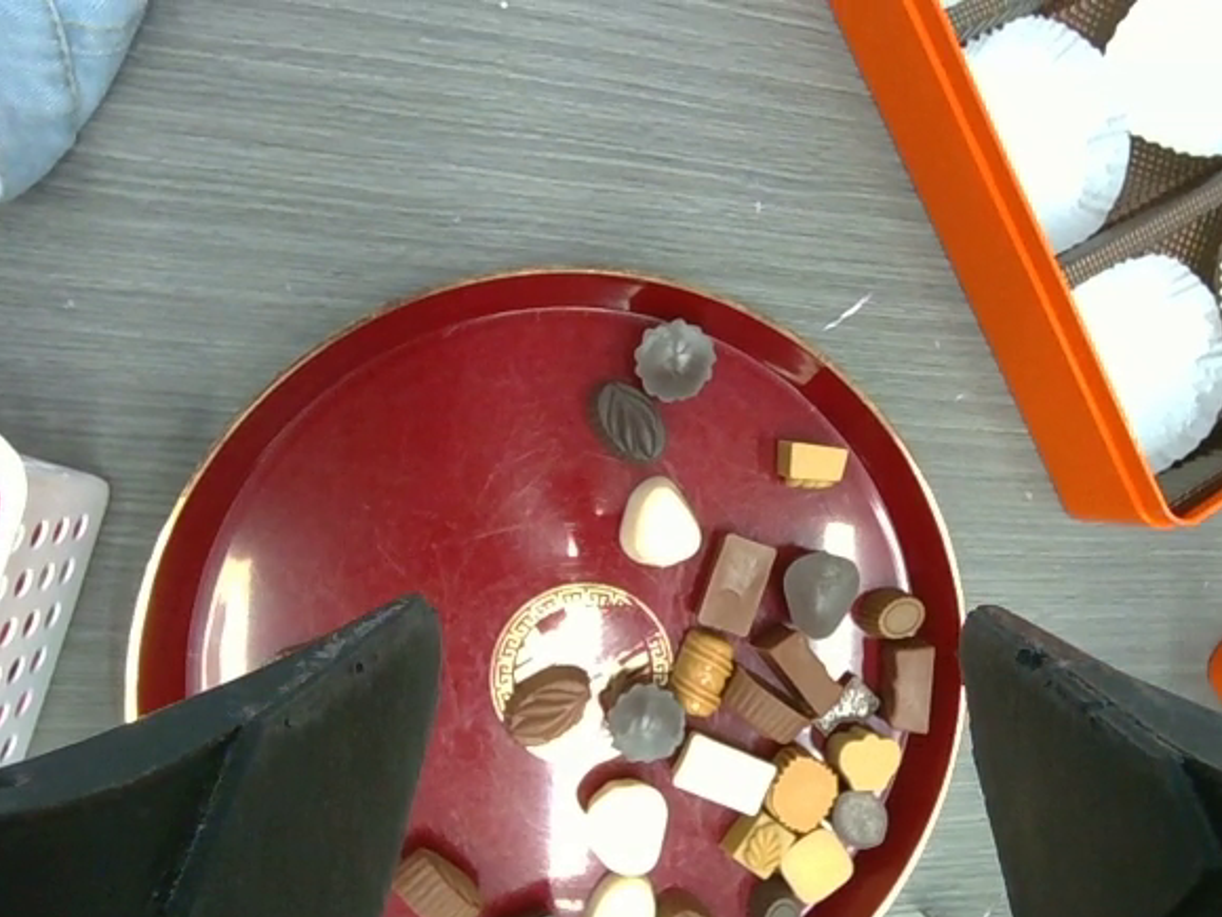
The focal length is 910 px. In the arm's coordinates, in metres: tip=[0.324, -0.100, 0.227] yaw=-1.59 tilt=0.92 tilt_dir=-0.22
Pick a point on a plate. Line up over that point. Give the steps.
Plate: pixel (388, 483)
Going straight down, the gripper lands at: (571, 569)
Gap right in the picture ≈ -0.067 m
Gap up in the picture ≈ 0.033 m
Picture right, in the arm's axes = (cos(yaw), sin(yaw)) = (cos(-1.59), sin(-1.59)) = (-0.019, -1.000)
Picture up, in the arm's axes = (-sin(yaw), cos(yaw)) = (1.000, -0.019)
Move = gap right × picture right + gap up × picture up = -0.067 × (-0.019, -1.000) + 0.033 × (1.000, -0.019) = (0.034, 0.066) m
Goal = tip + move = (0.324, -0.100) + (0.034, 0.066) = (0.358, -0.034) m
Distance to move = √(0.034² + 0.066²) = 0.074 m
Lined up already (within 0.02 m)? 0.074 ≥ 0.02, so no
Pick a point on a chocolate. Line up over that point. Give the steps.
Chocolate: pixel (770, 707)
Going straight down, the gripper lands at: (571, 569)
Gap right in the picture ≈ 0.074 m
Gap up in the picture ≈ -0.052 m
Picture right, in the arm's axes = (cos(yaw), sin(yaw)) = (cos(-1.59), sin(-1.59)) = (-0.019, -1.000)
Picture up, in the arm's axes = (-sin(yaw), cos(yaw)) = (1.000, -0.019)
Move = gap right × picture right + gap up × picture up = 0.074 × (-0.019, -1.000) + (-0.052) × (1.000, -0.019) = (-0.053, -0.073) m
Goal = tip + move = (0.324, -0.100) + (-0.053, -0.073) = (0.271, -0.173) m
Distance to move = √((-0.053)² + (-0.073)²) = 0.090 m
Lined up already (within 0.02 m)? 0.090 ≥ 0.02, so no
